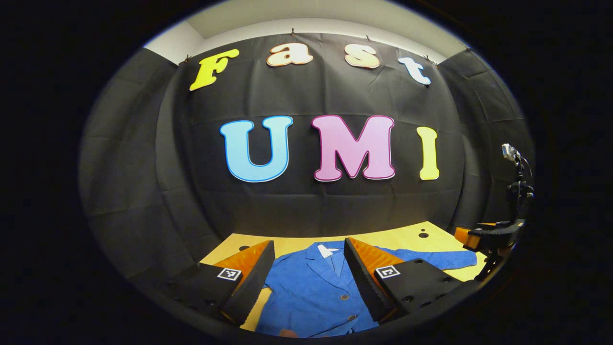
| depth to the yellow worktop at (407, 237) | 57.4 cm. |
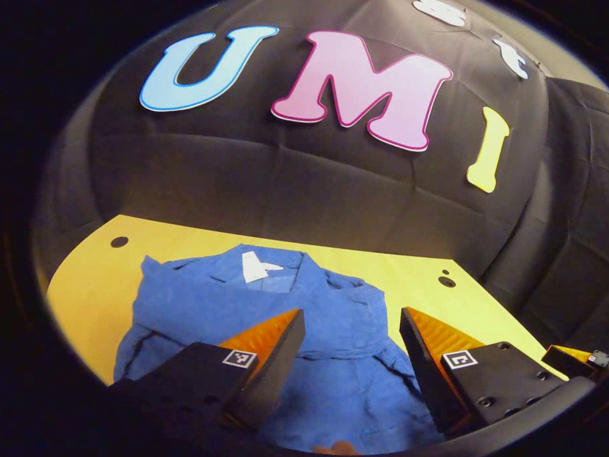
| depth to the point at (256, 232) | 53.5 cm. |
